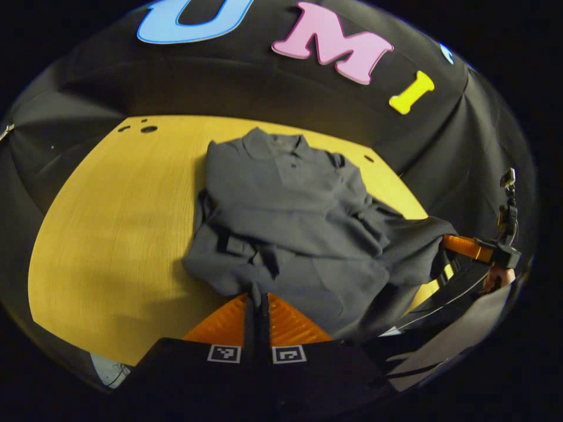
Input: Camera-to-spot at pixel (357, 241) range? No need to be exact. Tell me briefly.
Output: Depth: 297mm.
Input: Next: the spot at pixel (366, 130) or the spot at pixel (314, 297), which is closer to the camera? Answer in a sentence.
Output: The spot at pixel (314, 297) is closest.
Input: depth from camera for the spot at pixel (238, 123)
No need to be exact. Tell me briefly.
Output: 539mm, roughly.
